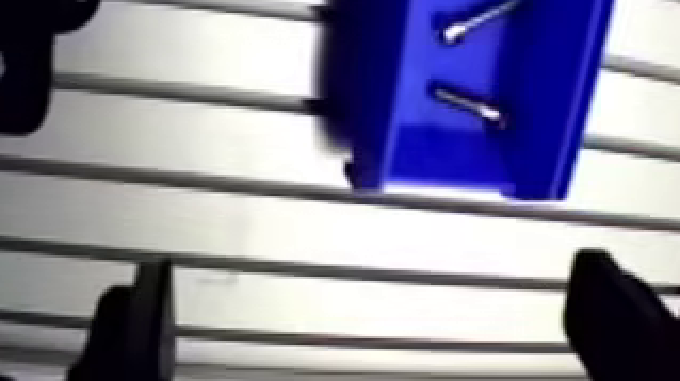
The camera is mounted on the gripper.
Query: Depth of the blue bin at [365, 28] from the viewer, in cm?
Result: 41 centimetres
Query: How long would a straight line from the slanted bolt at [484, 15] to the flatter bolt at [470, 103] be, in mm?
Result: 49 millimetres
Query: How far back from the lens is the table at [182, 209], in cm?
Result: 45 centimetres
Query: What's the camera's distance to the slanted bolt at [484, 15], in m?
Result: 0.42 metres
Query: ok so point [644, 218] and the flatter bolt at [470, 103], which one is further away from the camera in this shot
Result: point [644, 218]
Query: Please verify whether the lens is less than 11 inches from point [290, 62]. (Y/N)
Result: N
